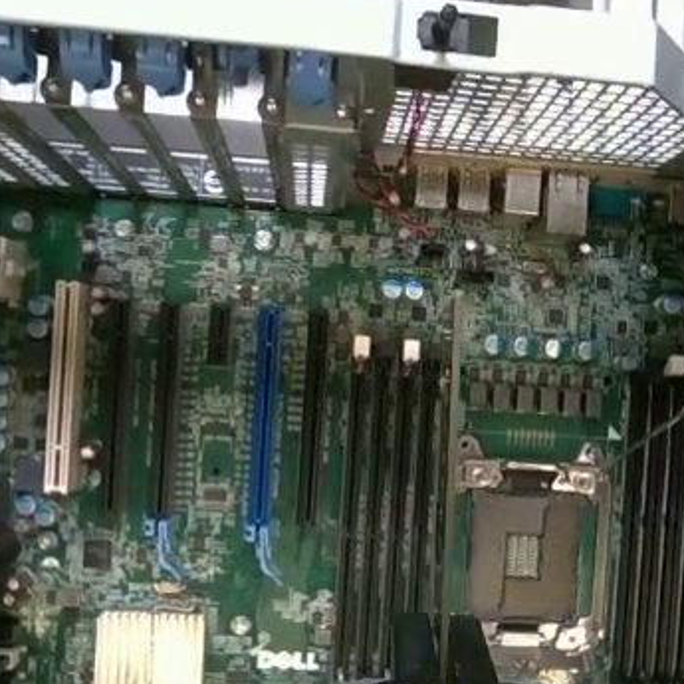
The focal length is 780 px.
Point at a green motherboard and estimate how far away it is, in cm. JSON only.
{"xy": [292, 381], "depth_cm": 33.5}
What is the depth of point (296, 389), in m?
0.335
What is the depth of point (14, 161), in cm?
28.1
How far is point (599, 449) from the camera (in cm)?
34.6
